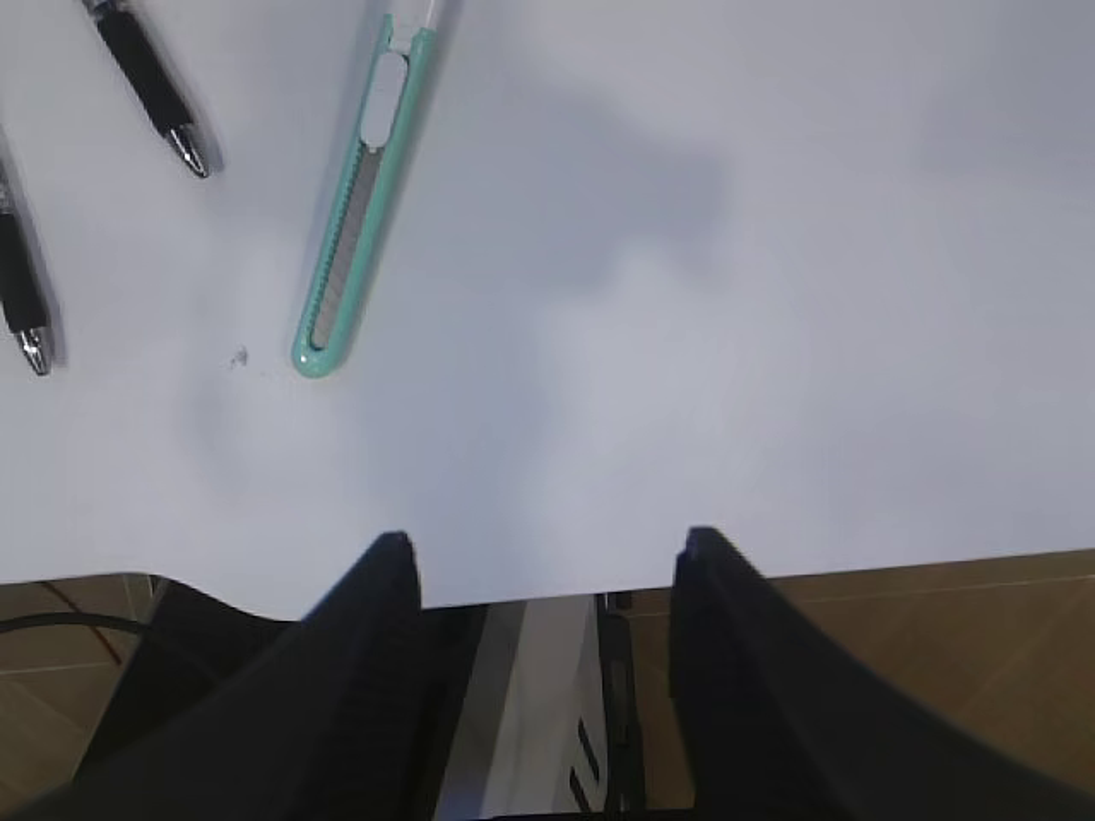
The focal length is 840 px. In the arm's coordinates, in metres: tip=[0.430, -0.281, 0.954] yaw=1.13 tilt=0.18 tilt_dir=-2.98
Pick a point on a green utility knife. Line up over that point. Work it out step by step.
Green utility knife: at (339, 281)
Where the gripper would land: (583, 319)
Gap right in the picture: about -0.079 m
Gap up in the picture: about 0.013 m
Picture right, in the arm's axes = (cos(yaw), sin(yaw)) = (cos(1.13), sin(1.13)) = (0.427, 0.904)
Picture up, in the arm's axes = (-sin(yaw), cos(yaw)) = (-0.904, 0.427)
Move = gap right * picture right + gap up * picture up = -0.079 * (0.427, 0.904) + 0.013 * (-0.904, 0.427) = (-0.045, -0.066) m
Target = tip + move = (0.430, -0.281) + (-0.045, -0.066) = (0.385, -0.347) m
Distance to move = sqrt((-0.045)^2 + (-0.066)^2) = 0.080 m
Lined up before moving (within 0.02 m)? 0.080 >= 0.02, so no
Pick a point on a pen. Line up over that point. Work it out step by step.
Pen: at (124, 35)
Where the gripper would land: (583, 319)
Gap right in the picture: about -0.143 m
Gap up in the picture: about 0.087 m
Picture right, in the arm's axes = (cos(yaw), sin(yaw)) = (cos(1.13), sin(1.13)) = (0.427, 0.904)
Picture up, in the arm's axes = (-sin(yaw), cos(yaw)) = (-0.904, 0.427)
Move = gap right * picture right + gap up * picture up = -0.143 * (0.427, 0.904) + 0.087 * (-0.904, 0.427) = (-0.140, -0.092) m
Target = tip + move = (0.430, -0.281) + (-0.140, -0.092) = (0.290, -0.373) m
Distance to move = sqrt((-0.140)^2 + (-0.092)^2) = 0.168 m
Lined up before moving (within 0.02 m)? 0.168 >= 0.02, so no
